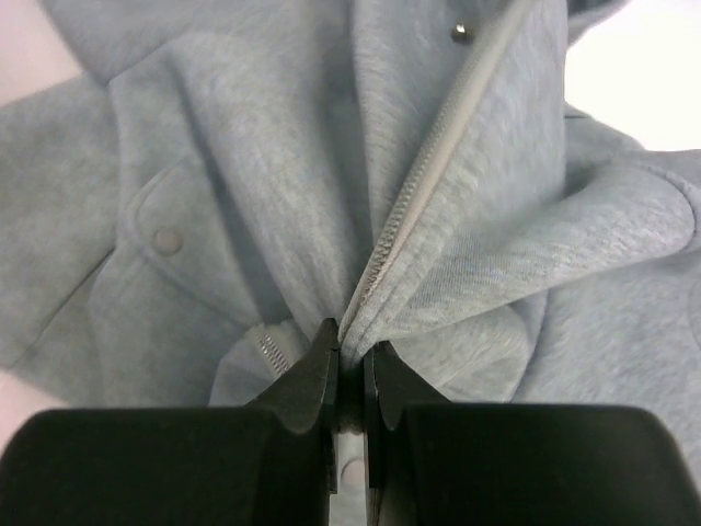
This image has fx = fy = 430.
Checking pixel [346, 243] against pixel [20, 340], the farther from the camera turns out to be pixel [20, 340].
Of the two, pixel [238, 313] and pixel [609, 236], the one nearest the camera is pixel [609, 236].
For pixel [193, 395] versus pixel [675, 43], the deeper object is pixel [675, 43].
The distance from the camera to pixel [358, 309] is 11.8 cm.
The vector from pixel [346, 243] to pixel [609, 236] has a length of 11.2 cm.
